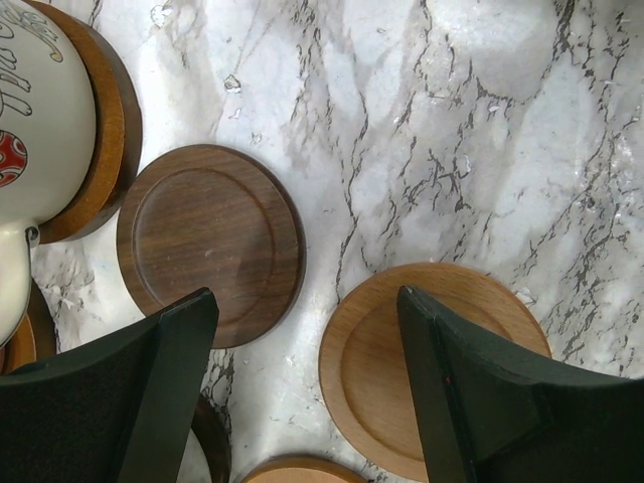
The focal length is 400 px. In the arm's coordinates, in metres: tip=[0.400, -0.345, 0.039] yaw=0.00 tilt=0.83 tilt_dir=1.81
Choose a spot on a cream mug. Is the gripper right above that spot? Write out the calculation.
Cream mug: pixel (31, 121)
Where the gripper would land: (319, 287)
Error right in the picture ≈ -0.095 m
Error up in the picture ≈ 0.065 m
Picture right, in the arm's axes = (cos(yaw), sin(yaw)) = (cos(0.00), sin(0.00)) = (1.000, 0.000)
Picture up, in the arm's axes = (-sin(yaw), cos(yaw)) = (0.000, 1.000)
Move = error right × picture right + error up × picture up = -0.095 × (1.000, 0.000) + 0.065 × (0.000, 1.000) = (-0.095, 0.065) m
New position = tip + move = (0.400, -0.345) + (-0.095, 0.065) = (0.305, -0.280) m
Length of the move = √((-0.095)² + 0.065²) = 0.115 m
Lined up (within 0.02 m)? 0.115 ≥ 0.02, so no
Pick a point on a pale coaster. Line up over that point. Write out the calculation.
Pale coaster: pixel (368, 372)
Where the gripper would land: (319, 287)
Error right in the picture ≈ 0.023 m
Error up in the picture ≈ -0.032 m
Picture right, in the arm's axes = (cos(yaw), sin(yaw)) = (cos(0.00), sin(0.00)) = (1.000, 0.000)
Picture up, in the arm's axes = (-sin(yaw), cos(yaw)) = (0.000, 1.000)
Move = error right × picture right + error up × picture up = 0.023 × (1.000, 0.000) + (-0.032) × (0.000, 1.000) = (0.023, -0.032) m
New position = tip + move = (0.400, -0.345) + (0.023, -0.032) = (0.423, -0.377) m
Length of the move = √(0.023² + (-0.032)²) = 0.039 m
Already lined up (within 0.02 m)? 0.039 ≥ 0.02, so no
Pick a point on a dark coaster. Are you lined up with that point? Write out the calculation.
Dark coaster: pixel (206, 226)
Where the gripper would land: (319, 287)
Error right in the picture ≈ -0.048 m
Error up in the picture ≈ 0.026 m
Picture right, in the arm's axes = (cos(yaw), sin(yaw)) = (cos(0.00), sin(0.00)) = (1.000, 0.000)
Picture up, in the arm's axes = (-sin(yaw), cos(yaw)) = (0.000, 1.000)
Move = error right × picture right + error up × picture up = -0.048 × (1.000, 0.000) + 0.026 × (0.000, 1.000) = (-0.048, 0.026) m
New position = tip + move = (0.400, -0.345) + (-0.048, 0.026) = (0.352, -0.319) m
Length of the move = √((-0.048)² + 0.026²) = 0.055 m
Lined up (within 0.02 m)? 0.055 ≥ 0.02, so no
